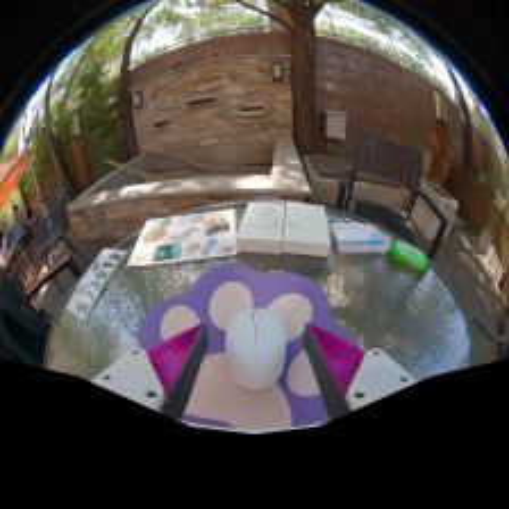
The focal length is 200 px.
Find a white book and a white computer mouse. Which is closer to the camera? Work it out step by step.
White book: pixel (305, 228), depth ≈ 33.0 cm
White computer mouse: pixel (255, 346), depth ≈ 16.8 cm
Depths: 16.8 < 33.0
Closer: white computer mouse
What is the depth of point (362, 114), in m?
2.187
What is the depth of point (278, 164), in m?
1.503
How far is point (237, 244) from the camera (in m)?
0.327
